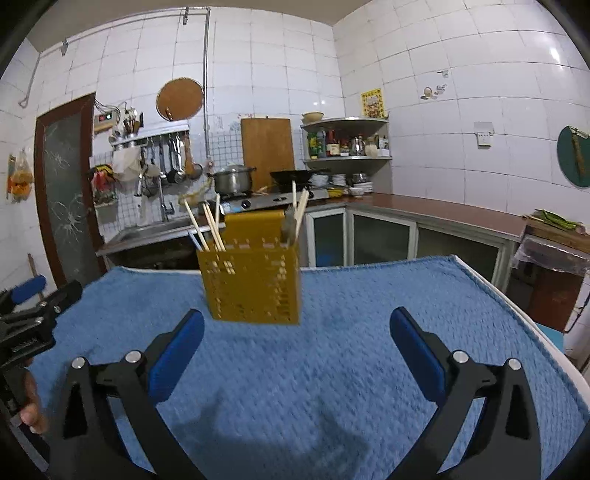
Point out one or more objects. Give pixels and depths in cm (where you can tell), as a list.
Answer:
- white table (533, 325)
- fork (290, 223): 36.4 cm
- chopsticks (214, 228): 38.3 cm
- counter (443, 211)

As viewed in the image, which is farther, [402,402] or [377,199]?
[377,199]

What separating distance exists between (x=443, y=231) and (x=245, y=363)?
99.4cm

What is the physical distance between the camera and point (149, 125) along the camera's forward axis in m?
1.225

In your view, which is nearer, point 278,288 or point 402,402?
point 402,402

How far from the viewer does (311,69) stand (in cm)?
170.9

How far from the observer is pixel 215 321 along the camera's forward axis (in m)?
0.357

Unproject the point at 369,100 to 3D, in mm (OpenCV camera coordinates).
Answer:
(664, -1278, 1673)

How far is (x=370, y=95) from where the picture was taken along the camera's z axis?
5.428 ft

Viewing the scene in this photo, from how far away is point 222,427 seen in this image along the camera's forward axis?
0.555ft

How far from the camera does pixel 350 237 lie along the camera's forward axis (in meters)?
1.512

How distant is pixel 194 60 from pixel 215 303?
6.194 ft

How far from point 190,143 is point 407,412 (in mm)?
1768

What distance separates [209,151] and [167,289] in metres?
1.347

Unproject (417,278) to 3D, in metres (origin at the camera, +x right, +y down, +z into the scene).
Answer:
(0.264, 0.078, 0.440)

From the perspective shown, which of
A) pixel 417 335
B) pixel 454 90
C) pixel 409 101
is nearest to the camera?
pixel 417 335

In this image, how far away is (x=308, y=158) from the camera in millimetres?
1894

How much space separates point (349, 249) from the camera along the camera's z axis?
1545 millimetres
